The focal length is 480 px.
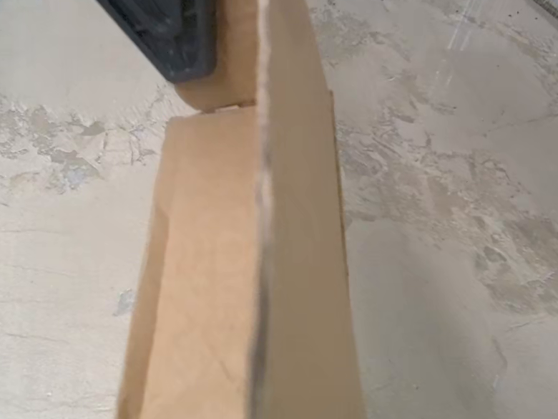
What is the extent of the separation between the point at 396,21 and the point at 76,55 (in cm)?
35.0

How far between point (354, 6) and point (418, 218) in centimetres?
30.3

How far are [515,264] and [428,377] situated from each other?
0.371 feet

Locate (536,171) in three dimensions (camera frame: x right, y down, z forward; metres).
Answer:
(0.209, -0.031, 0.416)

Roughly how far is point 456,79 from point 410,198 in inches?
7.04

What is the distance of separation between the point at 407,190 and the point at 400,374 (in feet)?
0.467

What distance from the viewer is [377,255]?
0.336 meters

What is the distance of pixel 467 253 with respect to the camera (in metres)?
0.349

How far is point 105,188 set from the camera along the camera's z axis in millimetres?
336

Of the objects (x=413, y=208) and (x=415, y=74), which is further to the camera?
(x=415, y=74)

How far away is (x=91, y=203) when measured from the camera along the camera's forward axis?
1.068ft

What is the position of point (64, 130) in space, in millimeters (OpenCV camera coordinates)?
(-171, -59, 367)

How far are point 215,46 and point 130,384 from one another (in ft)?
0.272

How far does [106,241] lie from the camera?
0.308 meters

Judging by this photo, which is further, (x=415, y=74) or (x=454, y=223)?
(x=415, y=74)

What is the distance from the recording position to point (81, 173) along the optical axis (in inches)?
13.44

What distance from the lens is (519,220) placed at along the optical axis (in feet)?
1.237

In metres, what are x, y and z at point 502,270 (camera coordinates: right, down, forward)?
(0.149, 0.037, 0.344)

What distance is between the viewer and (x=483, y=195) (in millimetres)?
388

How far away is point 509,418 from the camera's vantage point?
0.917 feet
